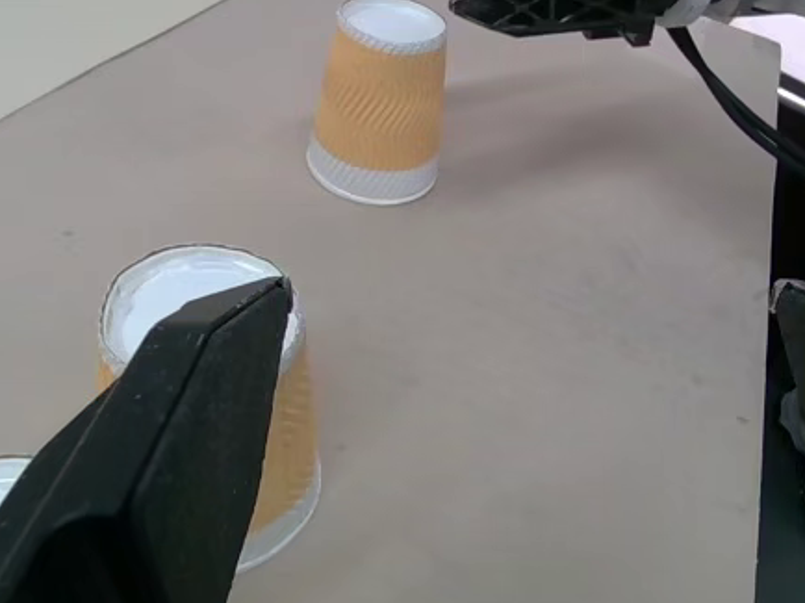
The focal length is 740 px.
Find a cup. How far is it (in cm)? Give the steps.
Pixel: (381, 112)
Edges: (322, 94), (442, 107)
Size in pixels = √((442 − 322)² + (107 − 94)²) = 121 px
True size ≈ 6.0 cm
Distance from the camera = focal length × true size ÷ size in pixels = 740 × 6.0 ÷ 121 = 36.7 cm
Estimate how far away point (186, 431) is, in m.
0.068
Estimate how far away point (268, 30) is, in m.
0.475
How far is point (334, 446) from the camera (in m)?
0.261
